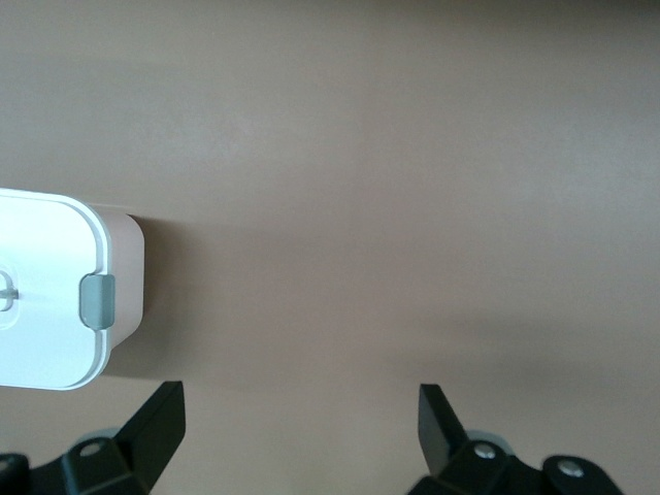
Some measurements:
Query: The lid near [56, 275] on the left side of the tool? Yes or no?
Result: Yes
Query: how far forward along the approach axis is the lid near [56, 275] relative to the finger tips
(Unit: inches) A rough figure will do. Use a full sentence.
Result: To be level with the lid near [56, 275], the gripper must still advance 12 inches.
